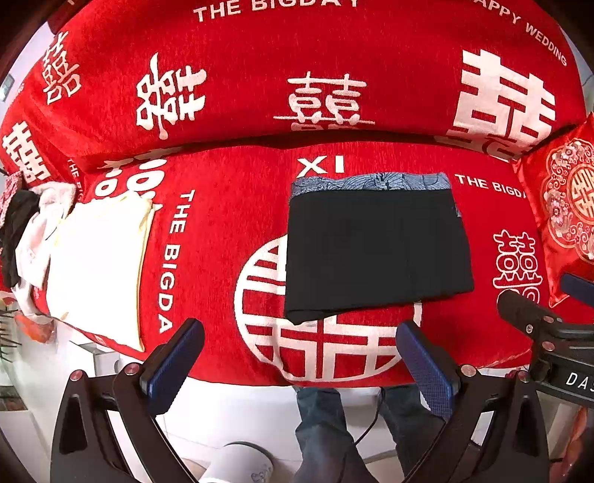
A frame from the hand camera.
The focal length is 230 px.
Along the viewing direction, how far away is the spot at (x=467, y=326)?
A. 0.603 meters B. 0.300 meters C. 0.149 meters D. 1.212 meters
B
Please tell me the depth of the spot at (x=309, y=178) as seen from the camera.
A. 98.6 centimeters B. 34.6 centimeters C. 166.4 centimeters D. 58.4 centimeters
B
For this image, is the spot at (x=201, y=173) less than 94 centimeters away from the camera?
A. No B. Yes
B
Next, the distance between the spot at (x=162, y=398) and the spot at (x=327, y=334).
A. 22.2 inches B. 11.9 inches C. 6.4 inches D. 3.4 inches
B
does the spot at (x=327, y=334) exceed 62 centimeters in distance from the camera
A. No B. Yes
A
